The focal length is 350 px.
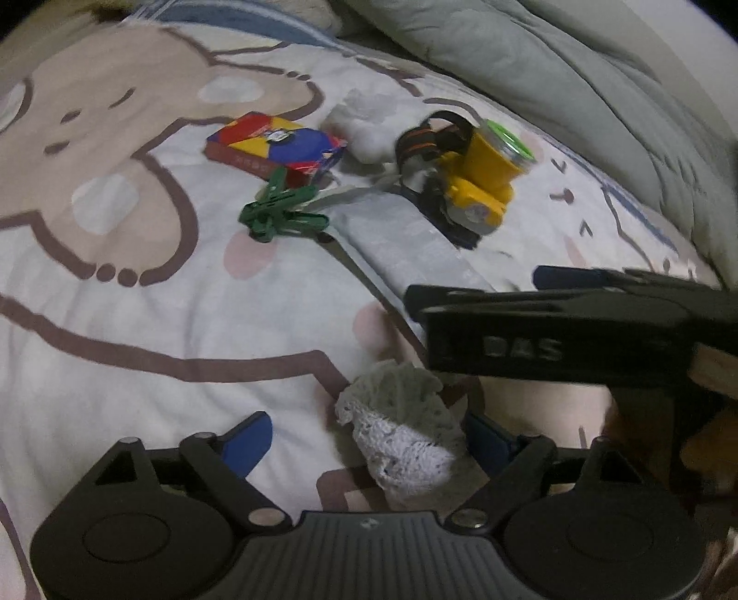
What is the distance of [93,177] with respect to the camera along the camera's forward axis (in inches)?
6.49

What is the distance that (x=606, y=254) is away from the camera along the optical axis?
12.53 inches

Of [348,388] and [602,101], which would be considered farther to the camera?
[602,101]

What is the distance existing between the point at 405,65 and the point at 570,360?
521mm

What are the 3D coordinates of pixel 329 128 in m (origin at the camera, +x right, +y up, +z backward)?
(-0.033, 0.172, -0.246)

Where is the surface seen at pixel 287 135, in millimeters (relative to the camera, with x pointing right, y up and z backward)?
(-61, 151, -221)

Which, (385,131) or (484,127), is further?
(385,131)

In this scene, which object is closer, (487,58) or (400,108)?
(400,108)

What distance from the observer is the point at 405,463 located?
12.5cm

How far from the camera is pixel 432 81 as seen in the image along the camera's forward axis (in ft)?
0.965

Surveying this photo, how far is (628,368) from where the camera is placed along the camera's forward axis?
0.246ft

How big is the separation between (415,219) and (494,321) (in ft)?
0.451

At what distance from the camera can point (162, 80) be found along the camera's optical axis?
0.217m

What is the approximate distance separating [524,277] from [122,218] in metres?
0.292

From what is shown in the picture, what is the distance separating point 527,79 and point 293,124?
42.0 cm

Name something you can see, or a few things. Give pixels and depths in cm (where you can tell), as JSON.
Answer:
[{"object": "bedspread", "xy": [116, 333], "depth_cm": 14.0}, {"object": "crumpled white lace cloth", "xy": [401, 434]}]

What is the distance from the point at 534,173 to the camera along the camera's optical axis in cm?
30.5

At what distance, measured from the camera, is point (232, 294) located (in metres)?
0.172
